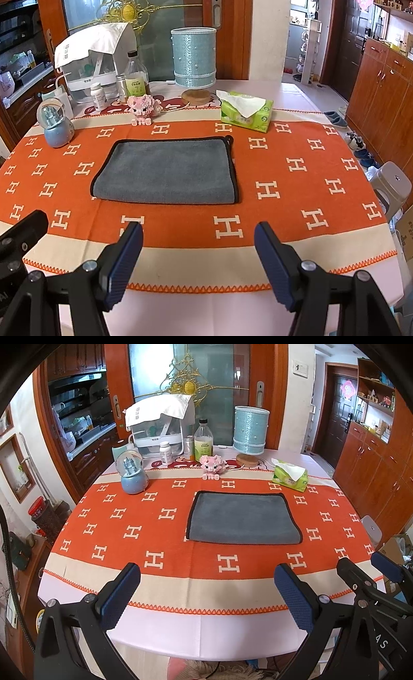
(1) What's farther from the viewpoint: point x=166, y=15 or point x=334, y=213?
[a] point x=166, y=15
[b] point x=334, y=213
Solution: a
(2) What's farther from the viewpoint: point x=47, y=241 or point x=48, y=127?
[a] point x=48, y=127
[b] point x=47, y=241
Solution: a
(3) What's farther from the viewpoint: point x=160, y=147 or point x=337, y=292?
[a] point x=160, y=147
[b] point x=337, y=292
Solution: a
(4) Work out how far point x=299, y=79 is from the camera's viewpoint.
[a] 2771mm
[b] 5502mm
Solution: a
